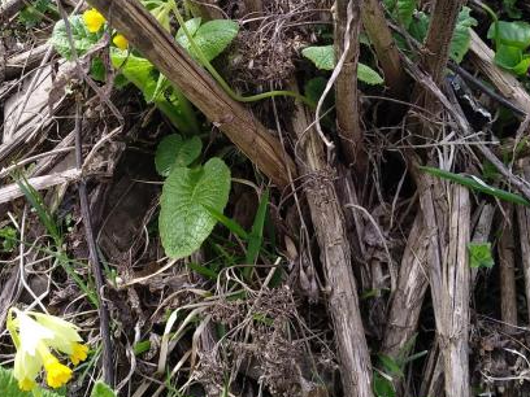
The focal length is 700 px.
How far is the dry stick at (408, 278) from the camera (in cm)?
38.6
